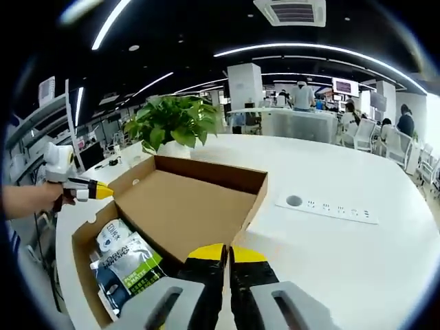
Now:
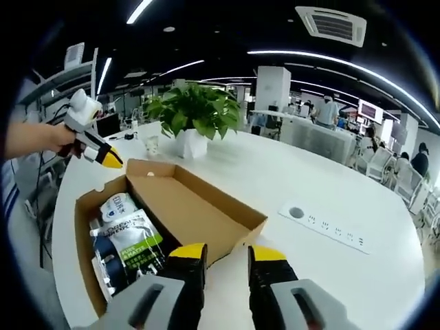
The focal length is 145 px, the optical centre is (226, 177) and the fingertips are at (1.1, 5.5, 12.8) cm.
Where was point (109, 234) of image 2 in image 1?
[109, 263]
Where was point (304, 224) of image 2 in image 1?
[304, 210]
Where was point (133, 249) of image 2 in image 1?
[134, 274]
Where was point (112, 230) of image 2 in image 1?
[111, 259]
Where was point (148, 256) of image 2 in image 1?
[151, 279]
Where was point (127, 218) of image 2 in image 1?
[123, 244]
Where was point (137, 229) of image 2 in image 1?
[135, 253]
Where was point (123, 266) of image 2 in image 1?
[129, 294]
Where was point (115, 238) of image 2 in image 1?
[115, 266]
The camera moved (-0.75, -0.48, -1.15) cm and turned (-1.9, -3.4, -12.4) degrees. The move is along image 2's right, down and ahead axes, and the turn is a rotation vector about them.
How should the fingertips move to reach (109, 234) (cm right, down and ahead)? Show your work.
Same point in image 1: (109, 263)
Lens distortion: too large to triangulate
Depth by eye ≈ 16.4 cm
Right of the camera ≈ -18.8 cm
Down from the camera ≈ 9.2 cm
Offset = (right, down, depth) - fingertips = (-18.8, 9.2, 16.4) - (1.1, 5.5, 12.8) = (-19.9, 3.7, 3.6) cm
Between the fingers? no
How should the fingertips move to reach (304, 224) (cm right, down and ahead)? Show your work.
Same point in image 1: (304, 210)
Lens distortion: too large to triangulate
Depth by eye ≈ 30.0 cm
Right of the camera ≈ 18.6 cm
Down from the camera ≈ 11.4 cm
Offset = (right, down, depth) - fingertips = (18.6, 11.4, 30.0) - (1.1, 5.5, 12.8) = (17.5, 5.9, 17.2) cm
Between the fingers? no
